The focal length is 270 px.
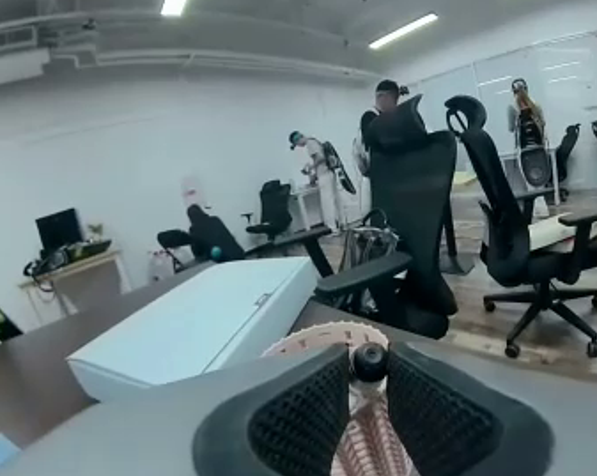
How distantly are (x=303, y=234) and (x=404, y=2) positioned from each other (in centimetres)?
481.1

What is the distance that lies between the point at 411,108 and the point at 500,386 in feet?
2.83

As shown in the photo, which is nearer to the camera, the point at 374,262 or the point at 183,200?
the point at 374,262

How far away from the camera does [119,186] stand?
10.170 ft

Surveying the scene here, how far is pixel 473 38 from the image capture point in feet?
10.20

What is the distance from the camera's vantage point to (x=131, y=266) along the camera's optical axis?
319.8 centimetres

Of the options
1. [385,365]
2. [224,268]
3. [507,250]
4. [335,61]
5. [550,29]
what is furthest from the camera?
[335,61]

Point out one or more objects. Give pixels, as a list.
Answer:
- pen holder (369, 468)

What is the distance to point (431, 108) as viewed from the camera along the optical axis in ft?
13.65

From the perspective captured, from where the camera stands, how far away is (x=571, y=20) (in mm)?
1812

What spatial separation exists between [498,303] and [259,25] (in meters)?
4.35

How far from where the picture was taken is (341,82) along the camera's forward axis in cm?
483.6

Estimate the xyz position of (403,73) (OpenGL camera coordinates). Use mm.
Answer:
(1921, 3259, -4383)

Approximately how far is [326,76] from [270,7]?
170.2 cm

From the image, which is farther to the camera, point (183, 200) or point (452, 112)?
point (183, 200)

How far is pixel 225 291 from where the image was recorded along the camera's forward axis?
423mm

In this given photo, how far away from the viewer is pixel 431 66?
153.07 inches

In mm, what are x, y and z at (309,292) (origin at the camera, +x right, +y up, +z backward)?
(17, -95, -466)
